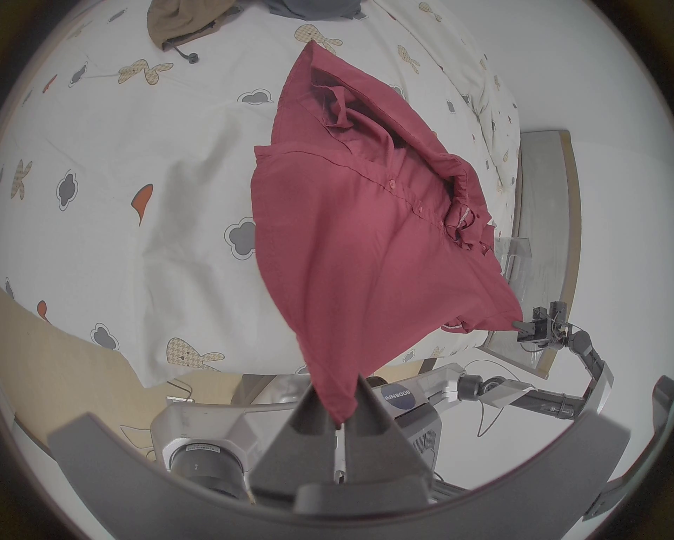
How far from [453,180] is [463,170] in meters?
0.04

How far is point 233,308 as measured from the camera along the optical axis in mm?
202

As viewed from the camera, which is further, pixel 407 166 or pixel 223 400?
pixel 223 400

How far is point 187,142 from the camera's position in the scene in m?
0.13

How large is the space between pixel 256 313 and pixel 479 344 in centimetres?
107.6

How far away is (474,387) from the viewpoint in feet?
1.29

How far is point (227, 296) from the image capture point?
0.645 ft

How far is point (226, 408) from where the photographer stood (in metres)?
0.18

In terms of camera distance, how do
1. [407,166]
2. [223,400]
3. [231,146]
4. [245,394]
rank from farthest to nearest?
[223,400], [245,394], [407,166], [231,146]

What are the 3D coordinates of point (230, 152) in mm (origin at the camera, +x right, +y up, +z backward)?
(-117, 130, -161)

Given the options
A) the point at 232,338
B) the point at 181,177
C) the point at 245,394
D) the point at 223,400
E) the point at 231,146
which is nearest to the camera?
the point at 181,177

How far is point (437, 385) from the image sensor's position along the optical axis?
16.49 inches

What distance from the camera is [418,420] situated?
257 mm

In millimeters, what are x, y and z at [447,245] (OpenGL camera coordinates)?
(244, 56, -361)

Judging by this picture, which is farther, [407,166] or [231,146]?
[407,166]

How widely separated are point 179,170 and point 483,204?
65.5cm

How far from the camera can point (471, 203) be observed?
1.297 feet

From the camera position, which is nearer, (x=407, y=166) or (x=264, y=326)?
(x=264, y=326)

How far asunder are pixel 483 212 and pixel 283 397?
74.2cm

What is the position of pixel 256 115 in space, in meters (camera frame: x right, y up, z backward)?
(-0.095, 0.183, -0.163)

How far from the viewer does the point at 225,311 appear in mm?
198

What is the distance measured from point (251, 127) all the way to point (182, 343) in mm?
271

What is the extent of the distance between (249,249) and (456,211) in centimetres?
40.4
